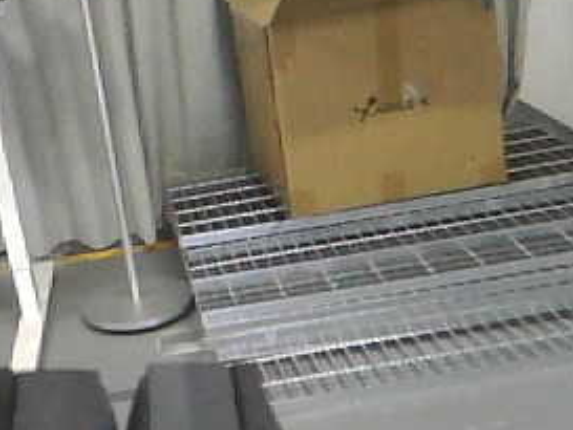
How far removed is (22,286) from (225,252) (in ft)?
1.62

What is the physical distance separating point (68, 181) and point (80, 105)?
0.22 metres

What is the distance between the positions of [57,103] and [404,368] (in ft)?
3.94

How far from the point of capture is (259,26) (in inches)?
89.59

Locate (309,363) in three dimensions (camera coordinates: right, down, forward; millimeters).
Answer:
(44, 299, 2134)

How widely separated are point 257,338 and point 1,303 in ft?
2.62

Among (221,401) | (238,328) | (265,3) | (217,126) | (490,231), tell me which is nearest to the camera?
(221,401)

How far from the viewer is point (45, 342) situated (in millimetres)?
2353

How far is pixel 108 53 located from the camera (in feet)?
8.88

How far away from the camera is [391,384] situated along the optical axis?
207.0 centimetres

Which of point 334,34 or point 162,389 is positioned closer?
point 162,389

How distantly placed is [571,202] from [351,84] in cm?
55.7

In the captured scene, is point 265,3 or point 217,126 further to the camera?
point 217,126

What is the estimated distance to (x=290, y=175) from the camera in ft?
7.56

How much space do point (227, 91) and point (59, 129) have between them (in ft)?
1.57

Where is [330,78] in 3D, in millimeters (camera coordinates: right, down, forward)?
(93, -293, 2252)

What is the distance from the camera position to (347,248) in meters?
2.30

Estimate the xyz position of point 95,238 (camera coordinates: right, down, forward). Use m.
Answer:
(-0.531, 0.066, 2.868)

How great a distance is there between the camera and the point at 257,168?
2765 mm

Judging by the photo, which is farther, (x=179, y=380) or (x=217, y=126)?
(x=217, y=126)

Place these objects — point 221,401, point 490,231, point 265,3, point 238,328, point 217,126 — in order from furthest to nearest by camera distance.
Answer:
point 217,126 > point 265,3 > point 490,231 > point 238,328 > point 221,401

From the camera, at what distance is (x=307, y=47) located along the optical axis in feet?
7.27

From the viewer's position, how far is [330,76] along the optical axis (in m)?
2.25
